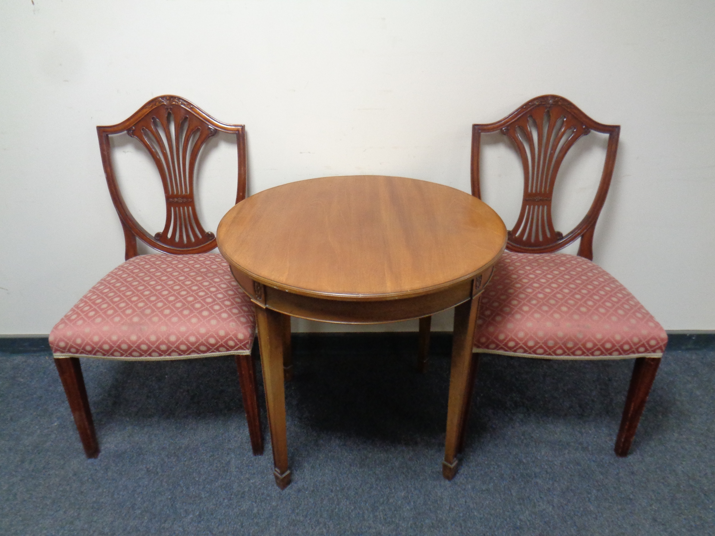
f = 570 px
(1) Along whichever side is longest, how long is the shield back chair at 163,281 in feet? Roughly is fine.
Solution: Approx. 3 ft.
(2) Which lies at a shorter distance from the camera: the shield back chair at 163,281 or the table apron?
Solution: The table apron.
